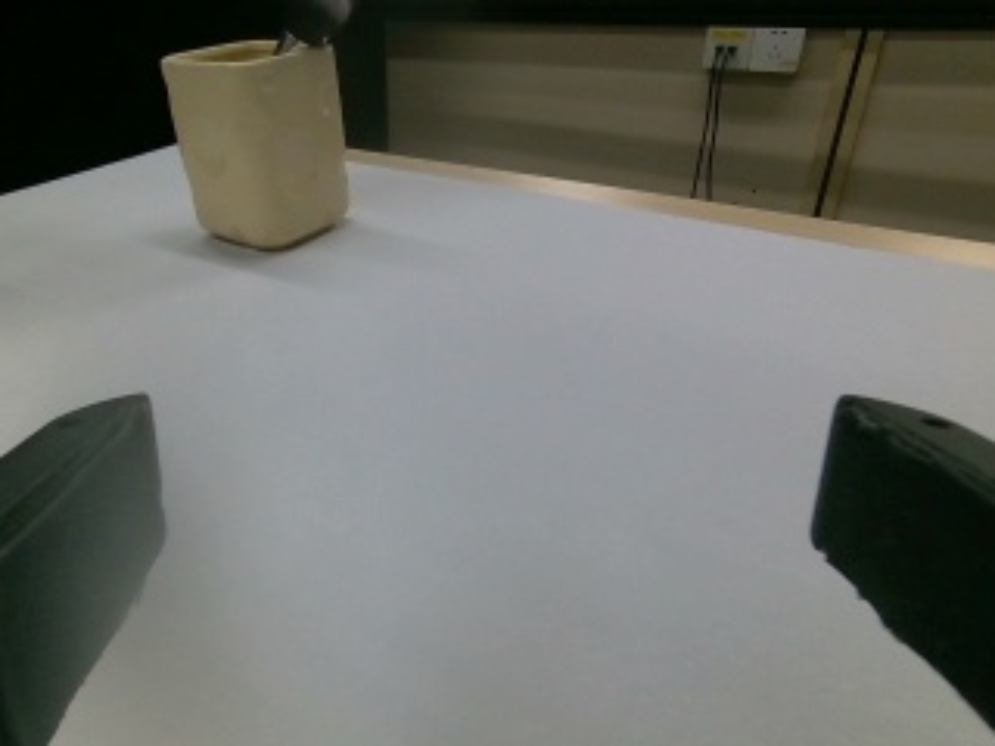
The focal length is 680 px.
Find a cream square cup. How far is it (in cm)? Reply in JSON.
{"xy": [253, 101], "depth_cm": 36.3}
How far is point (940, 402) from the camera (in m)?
0.251
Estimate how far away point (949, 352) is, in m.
0.280
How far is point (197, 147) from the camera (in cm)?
39.6
